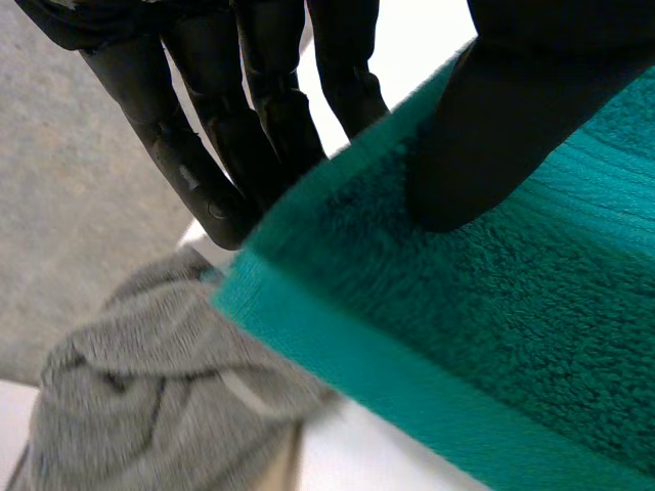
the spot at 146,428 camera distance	22cm
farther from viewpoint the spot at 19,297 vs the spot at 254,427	the spot at 19,297
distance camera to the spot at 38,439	21cm
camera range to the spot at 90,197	49cm
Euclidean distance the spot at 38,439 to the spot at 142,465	6cm
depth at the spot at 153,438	22cm
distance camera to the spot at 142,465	20cm
